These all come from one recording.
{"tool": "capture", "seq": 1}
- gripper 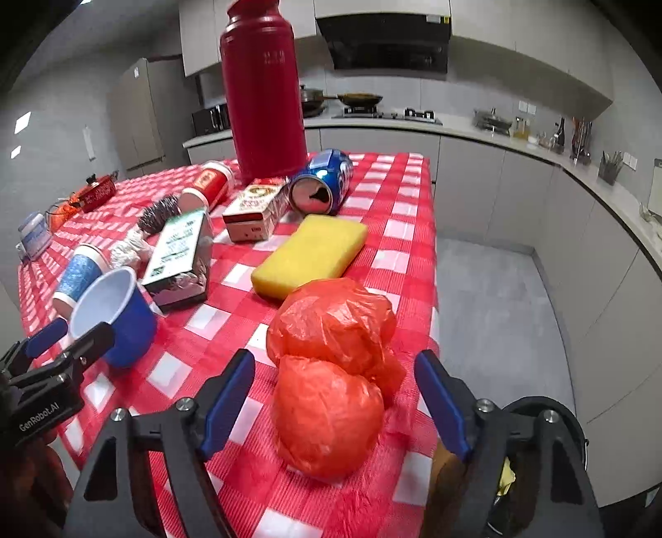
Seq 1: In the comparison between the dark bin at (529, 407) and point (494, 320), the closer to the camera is the dark bin at (529, 407).
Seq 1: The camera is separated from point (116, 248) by 22 centimeters.
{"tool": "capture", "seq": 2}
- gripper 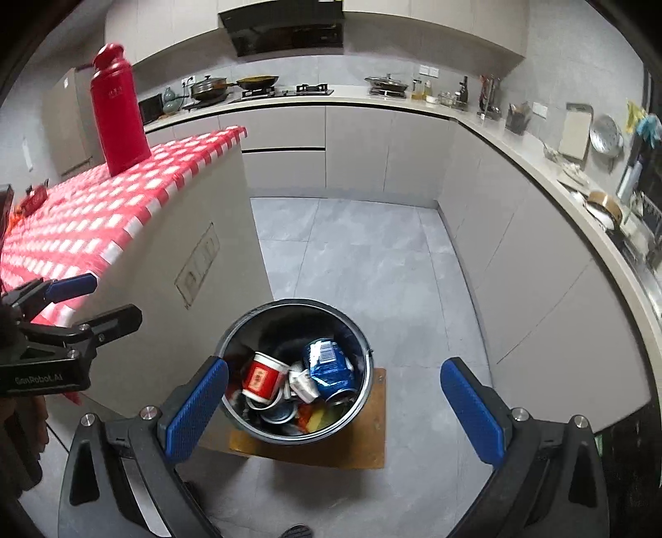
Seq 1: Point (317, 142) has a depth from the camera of 150 centimeters.
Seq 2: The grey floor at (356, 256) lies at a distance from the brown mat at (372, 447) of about 113 centimeters.
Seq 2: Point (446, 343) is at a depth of 111 centimeters.
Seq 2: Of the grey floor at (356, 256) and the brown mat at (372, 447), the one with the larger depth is the grey floor.
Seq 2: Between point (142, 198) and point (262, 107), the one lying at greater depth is point (262, 107).
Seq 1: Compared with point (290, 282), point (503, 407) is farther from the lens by 65 centimeters.
